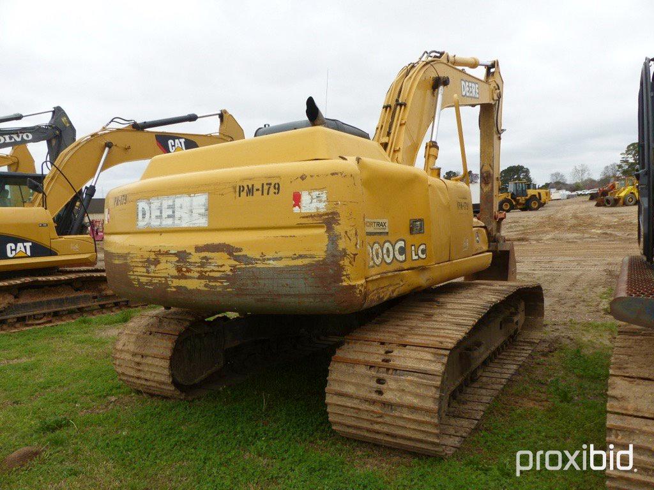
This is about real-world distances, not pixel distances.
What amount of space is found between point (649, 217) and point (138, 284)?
144 inches

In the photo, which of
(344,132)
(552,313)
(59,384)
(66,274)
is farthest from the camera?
(66,274)

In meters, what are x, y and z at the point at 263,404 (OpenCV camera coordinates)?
(-0.49, 1.22, 3.83)

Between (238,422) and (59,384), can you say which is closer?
(238,422)

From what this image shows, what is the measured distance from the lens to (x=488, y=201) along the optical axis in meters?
6.80

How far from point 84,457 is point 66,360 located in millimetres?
2577

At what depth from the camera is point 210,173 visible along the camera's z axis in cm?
310

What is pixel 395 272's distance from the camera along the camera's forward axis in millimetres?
3070

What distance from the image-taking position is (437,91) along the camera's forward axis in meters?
5.18

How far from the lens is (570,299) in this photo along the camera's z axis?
772 centimetres

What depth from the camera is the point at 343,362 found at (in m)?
3.03

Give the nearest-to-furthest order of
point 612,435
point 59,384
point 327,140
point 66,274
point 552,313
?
point 612,435 < point 327,140 < point 59,384 < point 552,313 < point 66,274

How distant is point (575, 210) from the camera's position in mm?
29078

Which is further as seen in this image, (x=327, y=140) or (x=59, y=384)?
(x=59, y=384)

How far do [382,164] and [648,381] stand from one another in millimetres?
1816

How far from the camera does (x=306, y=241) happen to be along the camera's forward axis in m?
2.72

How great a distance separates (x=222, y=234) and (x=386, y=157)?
146 cm

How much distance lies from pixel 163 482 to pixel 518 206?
32.9 m

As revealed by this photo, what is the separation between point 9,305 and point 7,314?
5.3 inches

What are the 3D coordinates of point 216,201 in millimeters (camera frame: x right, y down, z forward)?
(-667, -260, 3004)

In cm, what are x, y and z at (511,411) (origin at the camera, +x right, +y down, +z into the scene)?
(132, 119, 358)

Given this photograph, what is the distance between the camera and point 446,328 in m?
3.14

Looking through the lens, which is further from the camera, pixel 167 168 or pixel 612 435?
pixel 167 168
